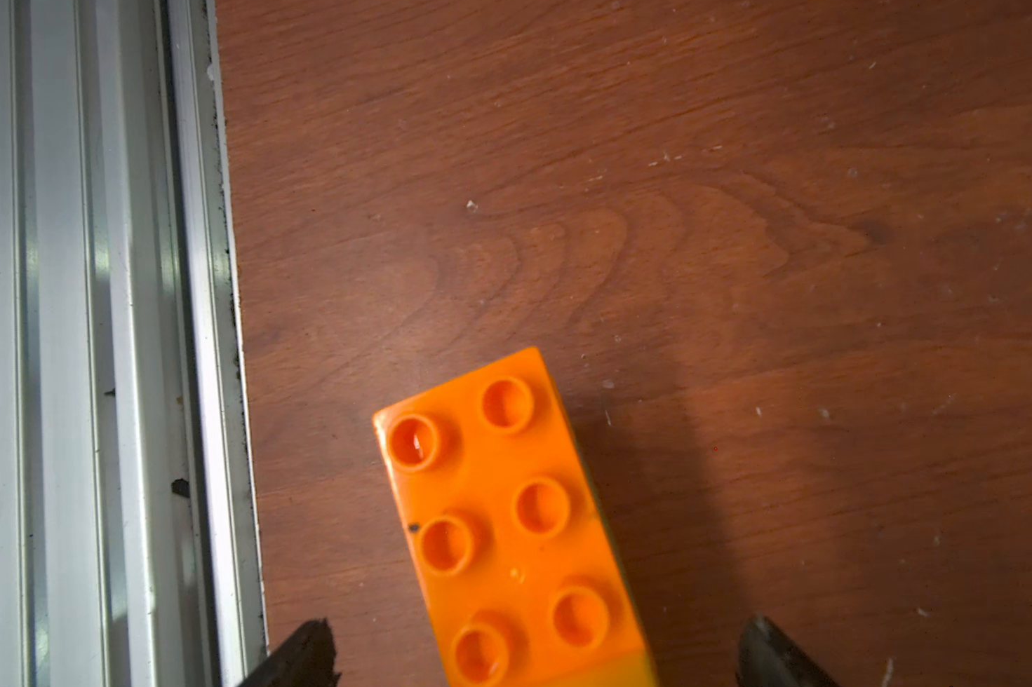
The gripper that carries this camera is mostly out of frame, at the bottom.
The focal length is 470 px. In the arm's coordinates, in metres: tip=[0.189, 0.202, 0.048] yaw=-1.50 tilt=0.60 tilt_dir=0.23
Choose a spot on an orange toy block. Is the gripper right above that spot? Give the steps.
Orange toy block: at (506, 521)
Where the gripper would land: (540, 648)
Offset right in the image ≈ -0.003 m
Offset up in the image ≈ 0.025 m
Image right, in the arm's axes = (cos(yaw), sin(yaw)) = (cos(-1.50), sin(-1.50)) = (0.071, -0.997)
Image up, in the arm's axes = (-sin(yaw), cos(yaw)) = (0.997, 0.071)
Move = offset right × image right + offset up × image up = -0.003 × (0.071, -0.997) + 0.025 × (0.997, 0.071) = (0.025, 0.005) m
Target = tip + move = (0.189, 0.202) + (0.025, 0.005) = (0.214, 0.207) m
Distance to move = √(0.025² + 0.005²) = 0.025 m
Lined up (within 0.02 m)? 0.025 ≥ 0.02, so no
